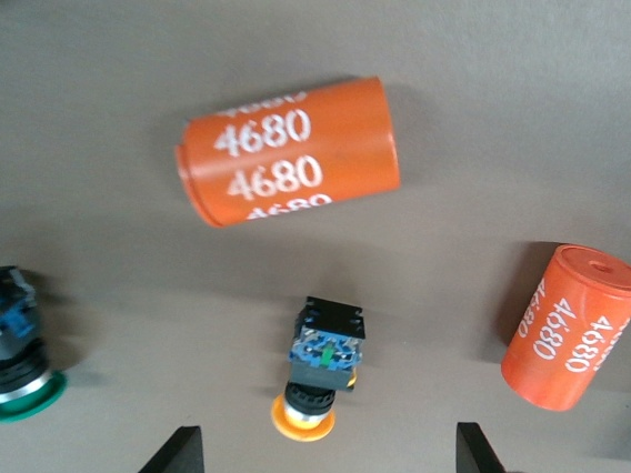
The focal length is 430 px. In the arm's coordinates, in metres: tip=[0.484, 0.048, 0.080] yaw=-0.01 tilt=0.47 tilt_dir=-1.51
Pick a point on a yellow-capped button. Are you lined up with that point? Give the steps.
Yellow-capped button: at (319, 364)
Going straight down, the gripper lands at: (333, 321)
Gap right in the image ≈ -0.008 m
Gap up in the image ≈ -0.021 m
Image right, in the arm's axes = (cos(yaw), sin(yaw)) = (cos(-0.01), sin(-0.01)) = (1.000, -0.010)
Image up, in the arm's axes = (-sin(yaw), cos(yaw)) = (0.010, 1.000)
Move = gap right × image right + gap up × image up = -0.008 × (1.000, -0.010) + (-0.021) × (0.010, 1.000) = (-0.008, -0.021) m
New position = tip + move = (0.484, 0.048) + (-0.008, -0.021) = (0.476, 0.027) m
Length of the move = √((-0.008)² + (-0.021)²) = 0.022 m
Lined up (within 0.02 m)? 0.022 ≥ 0.02, so no
